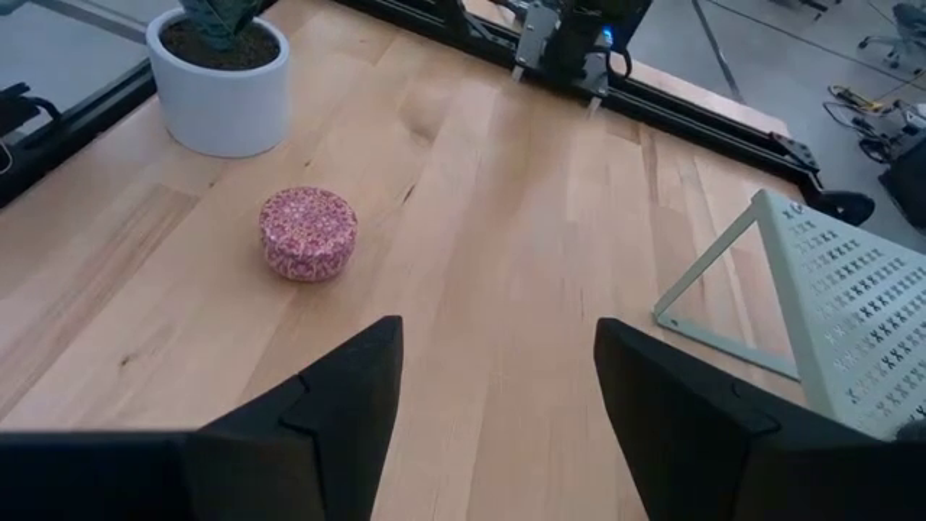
Should the operator aim the camera further right or left to frame the potted plant in the middle?
Answer: left
After exchanging the two side halves of this picture, would the right half contain the potted plant?
Answer: yes
In standard image coordinates, is the x value of the pink patterned tin near <310, 230> greater than half the image width?
Answer: no
